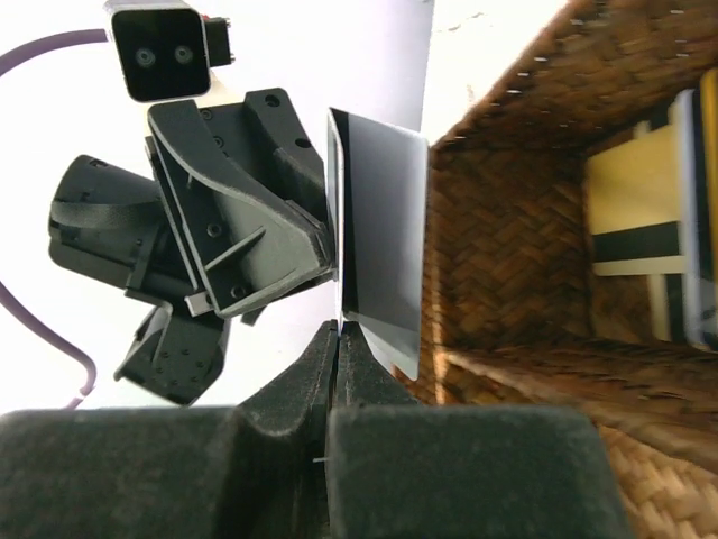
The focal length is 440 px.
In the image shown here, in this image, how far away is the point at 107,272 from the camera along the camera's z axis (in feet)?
0.916

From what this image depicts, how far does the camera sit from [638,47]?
0.388ft

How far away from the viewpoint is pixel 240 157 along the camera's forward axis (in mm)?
214

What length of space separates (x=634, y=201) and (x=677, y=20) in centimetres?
8.2

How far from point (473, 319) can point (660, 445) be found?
0.427 feet

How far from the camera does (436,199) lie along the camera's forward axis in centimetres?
20.6

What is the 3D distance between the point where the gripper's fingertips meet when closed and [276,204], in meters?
0.052

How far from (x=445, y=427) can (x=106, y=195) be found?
283mm

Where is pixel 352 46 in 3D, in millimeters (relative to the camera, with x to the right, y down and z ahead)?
(-11, -250, 484)

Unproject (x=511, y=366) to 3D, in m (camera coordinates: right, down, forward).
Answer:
(0.051, 0.032, 0.150)

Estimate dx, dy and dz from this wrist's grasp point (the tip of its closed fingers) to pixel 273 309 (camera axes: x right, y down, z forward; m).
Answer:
(-0.125, 0.034, 0.496)

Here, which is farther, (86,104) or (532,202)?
(86,104)

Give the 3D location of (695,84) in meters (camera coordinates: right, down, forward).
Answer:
(0.110, -0.062, 0.144)

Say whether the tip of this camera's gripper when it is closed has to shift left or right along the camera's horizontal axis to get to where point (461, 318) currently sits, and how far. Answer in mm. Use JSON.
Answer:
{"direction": "right", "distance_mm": 52}

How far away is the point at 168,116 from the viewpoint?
0.196 meters

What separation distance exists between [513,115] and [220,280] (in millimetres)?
137

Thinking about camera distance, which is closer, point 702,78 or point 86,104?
point 702,78

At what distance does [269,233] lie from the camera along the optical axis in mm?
163

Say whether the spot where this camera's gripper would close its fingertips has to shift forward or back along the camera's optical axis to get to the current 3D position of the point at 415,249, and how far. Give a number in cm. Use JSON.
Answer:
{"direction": "back", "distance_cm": 2.7}

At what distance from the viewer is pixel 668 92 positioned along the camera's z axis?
149mm

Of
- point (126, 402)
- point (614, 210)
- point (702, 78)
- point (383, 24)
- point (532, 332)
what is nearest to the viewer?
point (702, 78)

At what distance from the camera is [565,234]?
0.703 ft

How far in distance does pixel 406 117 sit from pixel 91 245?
38.0cm

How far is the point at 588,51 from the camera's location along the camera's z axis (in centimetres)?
11.9

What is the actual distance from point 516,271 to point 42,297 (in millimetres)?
625

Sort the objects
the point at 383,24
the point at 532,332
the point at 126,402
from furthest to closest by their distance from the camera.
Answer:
the point at 383,24, the point at 126,402, the point at 532,332

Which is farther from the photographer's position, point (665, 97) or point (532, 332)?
point (532, 332)
